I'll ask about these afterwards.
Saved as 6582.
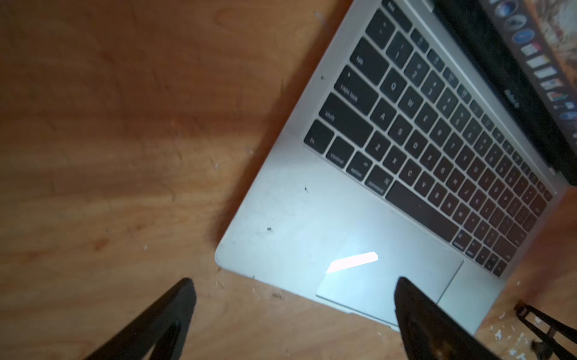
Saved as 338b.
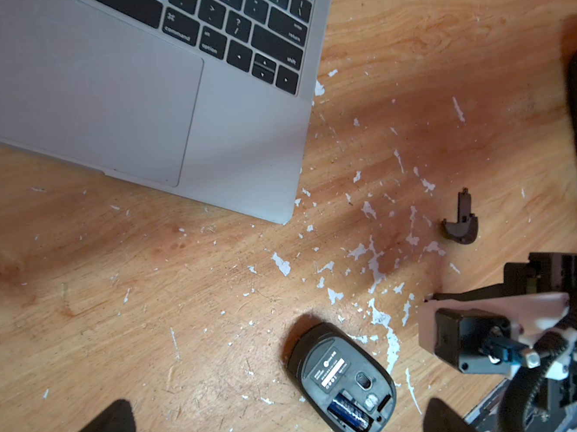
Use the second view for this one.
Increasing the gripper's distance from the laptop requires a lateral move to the right.
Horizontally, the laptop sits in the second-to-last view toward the right.
